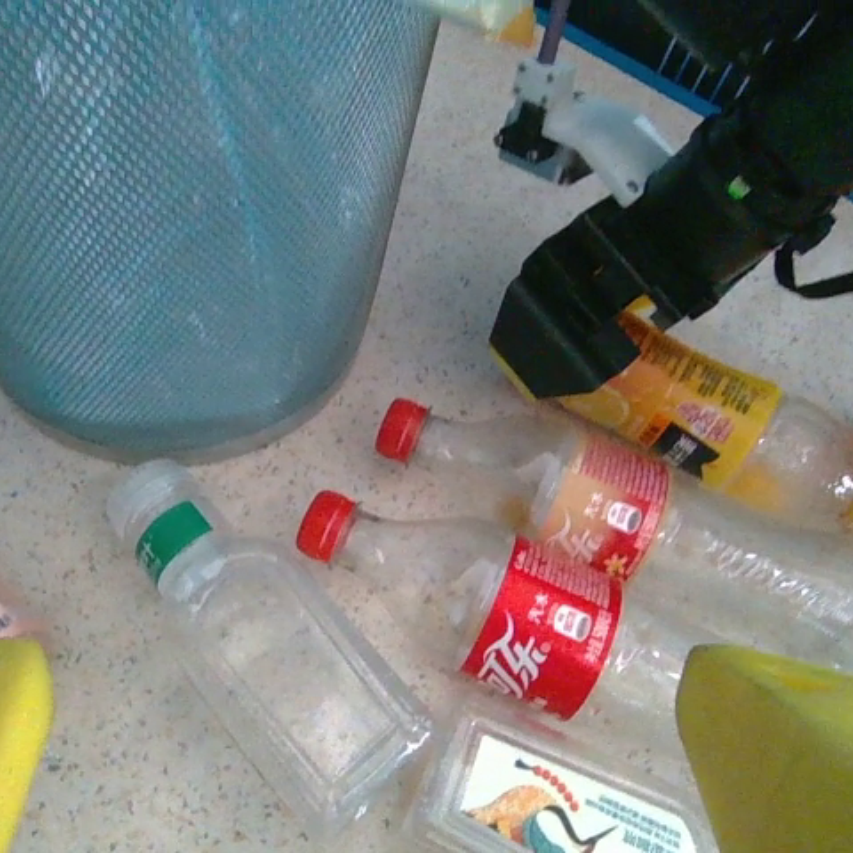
Side of the red label at (x=537, y=631) the gripper is on (as seen in the image): left
The green cap at (x=173, y=535) sits, compared with the red label at (x=537, y=631), to the left in the photo.
